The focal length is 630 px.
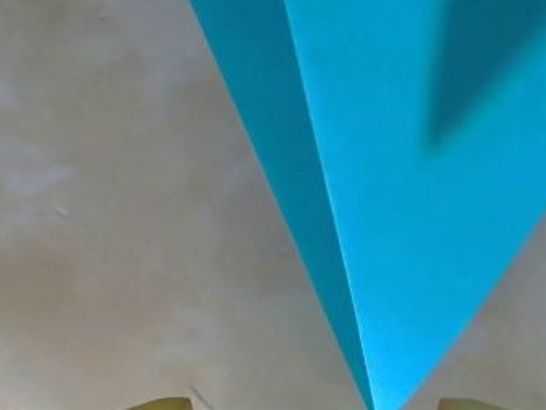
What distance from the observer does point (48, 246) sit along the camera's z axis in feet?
0.466

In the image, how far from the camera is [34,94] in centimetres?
14.2

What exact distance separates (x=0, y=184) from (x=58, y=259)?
21 mm

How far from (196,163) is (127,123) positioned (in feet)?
0.058

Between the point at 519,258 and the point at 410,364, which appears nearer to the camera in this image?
the point at 410,364

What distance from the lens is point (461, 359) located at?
0.144m

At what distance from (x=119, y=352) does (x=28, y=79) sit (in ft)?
0.209

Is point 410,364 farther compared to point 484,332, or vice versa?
point 484,332

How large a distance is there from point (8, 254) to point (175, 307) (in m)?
0.038

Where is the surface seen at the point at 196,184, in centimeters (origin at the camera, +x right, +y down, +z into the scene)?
(-1.7, -0.5, 14.3)

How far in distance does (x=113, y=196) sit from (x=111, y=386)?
0.042 metres

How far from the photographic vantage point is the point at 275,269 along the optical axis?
14.3cm

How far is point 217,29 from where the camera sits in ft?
0.426

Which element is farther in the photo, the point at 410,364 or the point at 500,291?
the point at 500,291

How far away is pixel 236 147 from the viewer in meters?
0.143

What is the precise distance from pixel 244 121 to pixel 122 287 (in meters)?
0.045

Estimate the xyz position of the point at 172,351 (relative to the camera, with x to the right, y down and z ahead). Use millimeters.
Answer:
(-22, 32, 142)

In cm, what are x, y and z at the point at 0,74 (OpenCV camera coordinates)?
(-6.0, -2.9, 14.2)

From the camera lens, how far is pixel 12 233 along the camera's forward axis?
0.142m

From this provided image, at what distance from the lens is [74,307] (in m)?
0.142

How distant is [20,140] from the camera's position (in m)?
0.142
